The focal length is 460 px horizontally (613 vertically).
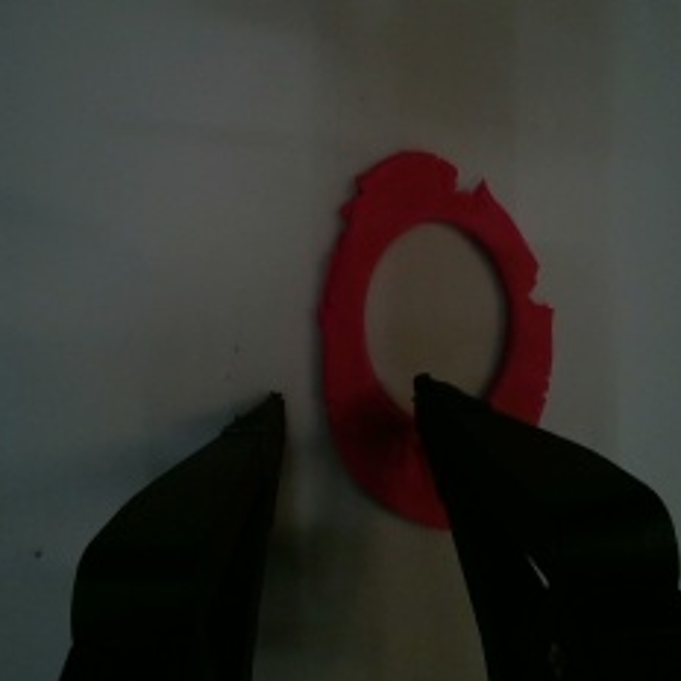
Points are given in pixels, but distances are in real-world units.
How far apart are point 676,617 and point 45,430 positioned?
0.15 meters

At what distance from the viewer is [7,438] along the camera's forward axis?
0.13m

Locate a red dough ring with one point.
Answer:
[350, 286]

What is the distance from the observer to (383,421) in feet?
0.50

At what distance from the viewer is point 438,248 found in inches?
6.29

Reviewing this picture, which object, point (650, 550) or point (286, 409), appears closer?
point (650, 550)

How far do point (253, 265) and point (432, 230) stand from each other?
0.204 feet

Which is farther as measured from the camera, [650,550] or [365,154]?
[365,154]

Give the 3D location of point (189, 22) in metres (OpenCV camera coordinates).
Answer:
(-0.047, -0.074, 0.141)

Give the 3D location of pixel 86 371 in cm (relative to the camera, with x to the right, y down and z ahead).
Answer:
(-7.6, 0.7, 13.7)

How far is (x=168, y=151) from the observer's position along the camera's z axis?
141mm

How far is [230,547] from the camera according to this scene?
87 mm

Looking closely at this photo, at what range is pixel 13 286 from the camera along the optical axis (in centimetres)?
13.2

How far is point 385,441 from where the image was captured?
0.15 metres

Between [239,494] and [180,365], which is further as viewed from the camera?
[180,365]

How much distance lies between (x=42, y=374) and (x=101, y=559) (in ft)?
0.27

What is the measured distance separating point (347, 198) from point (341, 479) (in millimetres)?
71

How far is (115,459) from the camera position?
5.46 inches
